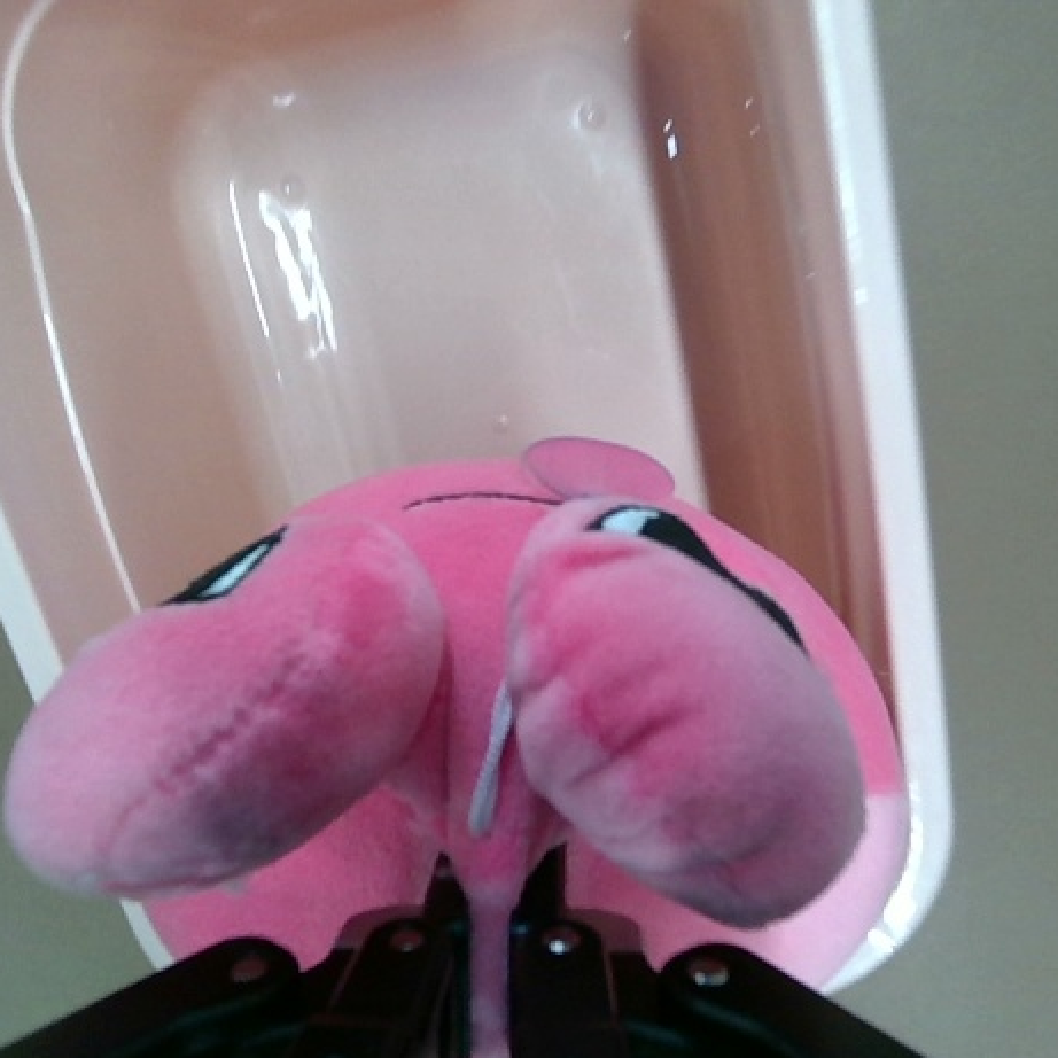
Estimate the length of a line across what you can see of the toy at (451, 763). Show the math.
Real span: about 14.4 cm
Edges: (159, 928), (793, 572)
Span in the image = sqrt((793 - 159)^2 + (928 - 572)^2) = 727 px
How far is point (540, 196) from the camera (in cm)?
32.1
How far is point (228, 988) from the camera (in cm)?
10.6
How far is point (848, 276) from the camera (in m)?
0.20
